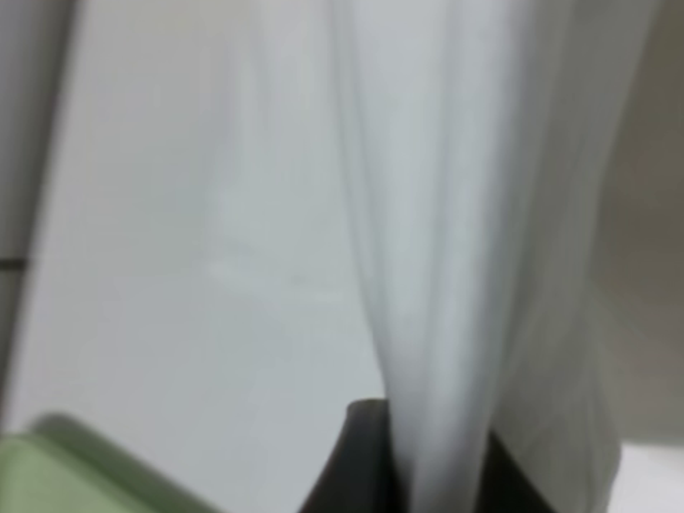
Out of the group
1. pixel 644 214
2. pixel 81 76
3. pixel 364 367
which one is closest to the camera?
pixel 644 214

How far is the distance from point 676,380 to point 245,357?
0.454 ft

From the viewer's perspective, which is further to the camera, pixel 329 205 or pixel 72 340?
pixel 72 340

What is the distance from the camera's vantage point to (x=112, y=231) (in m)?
0.327

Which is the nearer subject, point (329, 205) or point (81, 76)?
point (329, 205)

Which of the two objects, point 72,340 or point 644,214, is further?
point 72,340

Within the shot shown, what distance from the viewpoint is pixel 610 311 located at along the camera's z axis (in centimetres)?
21.1

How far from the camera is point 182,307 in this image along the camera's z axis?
0.304m

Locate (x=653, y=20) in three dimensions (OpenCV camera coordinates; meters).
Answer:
(0.072, -0.054, 0.199)

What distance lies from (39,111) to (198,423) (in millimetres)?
147

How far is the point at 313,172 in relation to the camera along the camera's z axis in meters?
0.266

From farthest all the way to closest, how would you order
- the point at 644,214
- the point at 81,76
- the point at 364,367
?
the point at 81,76, the point at 364,367, the point at 644,214

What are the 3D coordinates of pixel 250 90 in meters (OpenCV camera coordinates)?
(-0.029, -0.053, 0.280)

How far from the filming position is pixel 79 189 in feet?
1.111

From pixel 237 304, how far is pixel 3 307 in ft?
0.449

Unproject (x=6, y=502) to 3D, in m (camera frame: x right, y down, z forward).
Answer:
(-0.139, 0.102, 0.371)

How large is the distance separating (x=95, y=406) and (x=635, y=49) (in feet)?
0.773

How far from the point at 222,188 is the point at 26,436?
0.150 m

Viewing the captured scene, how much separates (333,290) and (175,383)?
0.078 meters

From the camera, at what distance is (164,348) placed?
31.1 centimetres

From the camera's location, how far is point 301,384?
0.274 meters

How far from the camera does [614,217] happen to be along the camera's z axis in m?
0.210

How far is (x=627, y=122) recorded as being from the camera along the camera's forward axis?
205mm
